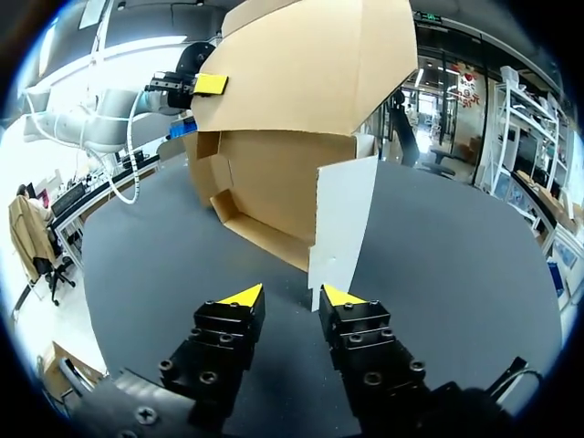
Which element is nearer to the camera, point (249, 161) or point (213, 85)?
point (213, 85)

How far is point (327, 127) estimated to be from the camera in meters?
0.10

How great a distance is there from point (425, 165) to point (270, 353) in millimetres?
1315

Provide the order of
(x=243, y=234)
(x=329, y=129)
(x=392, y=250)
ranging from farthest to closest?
(x=243, y=234) → (x=392, y=250) → (x=329, y=129)

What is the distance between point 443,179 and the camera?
1.312ft

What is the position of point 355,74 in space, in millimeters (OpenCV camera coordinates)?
(36, -84, 84)

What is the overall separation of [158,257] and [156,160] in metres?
1.24

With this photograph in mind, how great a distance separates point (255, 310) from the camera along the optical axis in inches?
3.38

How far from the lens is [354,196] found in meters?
0.11

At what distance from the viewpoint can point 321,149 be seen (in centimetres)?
16.0

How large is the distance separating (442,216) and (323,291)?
0.29m

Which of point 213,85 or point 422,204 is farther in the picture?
point 422,204

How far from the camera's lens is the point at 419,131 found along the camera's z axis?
12.671 feet

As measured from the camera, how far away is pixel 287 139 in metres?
0.17

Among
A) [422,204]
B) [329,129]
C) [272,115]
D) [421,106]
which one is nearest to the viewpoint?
[329,129]

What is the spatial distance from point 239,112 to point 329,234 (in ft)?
0.43

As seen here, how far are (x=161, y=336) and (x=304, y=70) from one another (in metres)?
0.25

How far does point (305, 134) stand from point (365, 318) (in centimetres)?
14.9

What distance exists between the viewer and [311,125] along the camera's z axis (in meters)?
0.11

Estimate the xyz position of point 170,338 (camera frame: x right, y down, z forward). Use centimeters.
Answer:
(-11.6, 11.2, 12.7)

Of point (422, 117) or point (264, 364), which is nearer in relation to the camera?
point (264, 364)

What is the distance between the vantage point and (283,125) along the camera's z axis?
0.12 metres

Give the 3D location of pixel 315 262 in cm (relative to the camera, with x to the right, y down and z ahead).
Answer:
(1.3, 2.7, 11.7)
